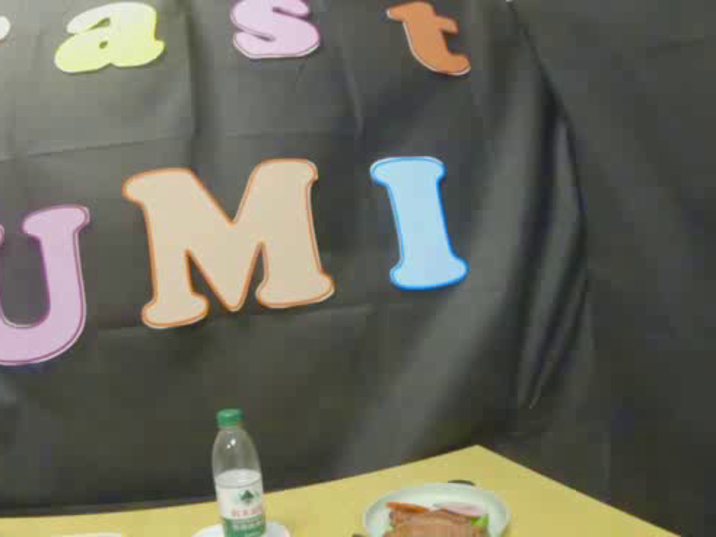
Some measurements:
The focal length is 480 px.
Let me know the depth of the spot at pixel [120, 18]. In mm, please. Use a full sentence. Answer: In this image, the depth of the spot at pixel [120, 18] is roughly 774 mm.
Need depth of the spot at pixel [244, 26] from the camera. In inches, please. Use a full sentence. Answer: The distance from the camera to the spot at pixel [244, 26] is 33.8 in.
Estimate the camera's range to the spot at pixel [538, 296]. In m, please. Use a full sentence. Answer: Looking through the camera, the spot at pixel [538, 296] is about 0.978 m away.
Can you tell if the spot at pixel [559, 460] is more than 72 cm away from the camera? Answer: Yes
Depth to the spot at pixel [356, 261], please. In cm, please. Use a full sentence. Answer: The spot at pixel [356, 261] is at a depth of 86.5 cm.
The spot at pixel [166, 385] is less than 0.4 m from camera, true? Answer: No
